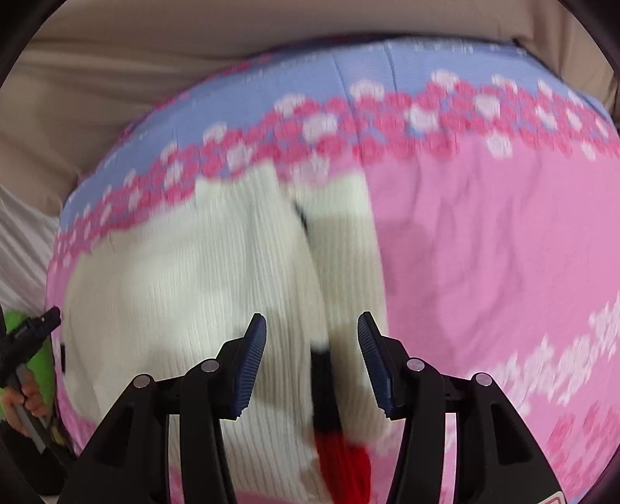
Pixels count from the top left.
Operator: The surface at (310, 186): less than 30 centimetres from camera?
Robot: Yes.
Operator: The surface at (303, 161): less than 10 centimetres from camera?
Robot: No.
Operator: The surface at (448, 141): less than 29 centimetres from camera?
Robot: Yes.
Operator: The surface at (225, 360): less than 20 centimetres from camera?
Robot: Yes.
